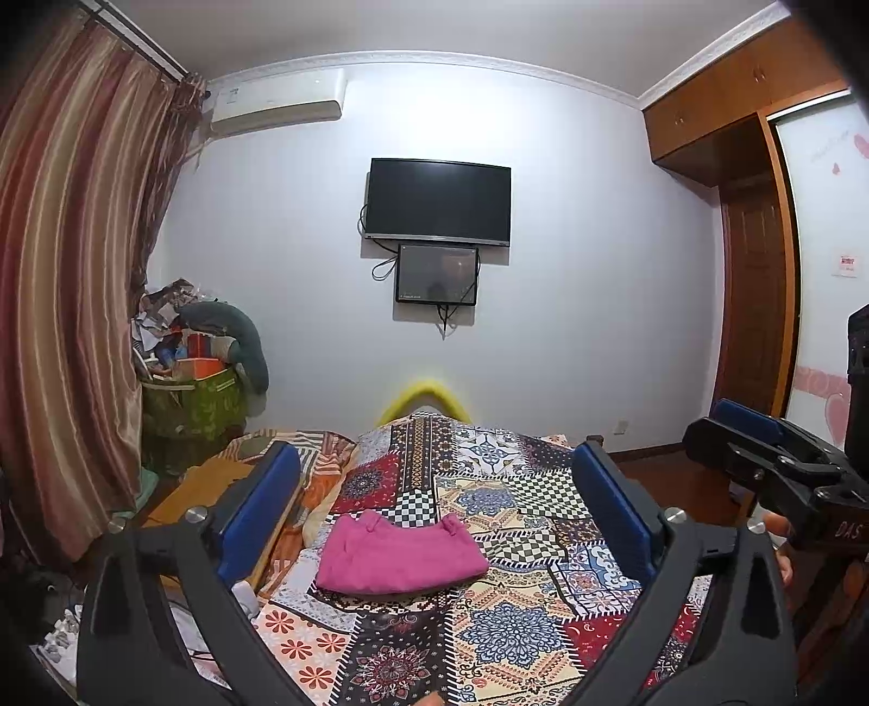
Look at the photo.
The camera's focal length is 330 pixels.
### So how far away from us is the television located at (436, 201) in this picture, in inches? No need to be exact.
about 61 inches

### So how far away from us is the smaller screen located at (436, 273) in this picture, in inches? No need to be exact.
about 63 inches

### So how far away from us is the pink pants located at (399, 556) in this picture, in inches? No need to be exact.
about 18 inches

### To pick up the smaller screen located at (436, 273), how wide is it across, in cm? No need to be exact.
about 39 centimeters

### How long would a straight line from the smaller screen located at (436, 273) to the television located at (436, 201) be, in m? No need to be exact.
about 0.37 meters

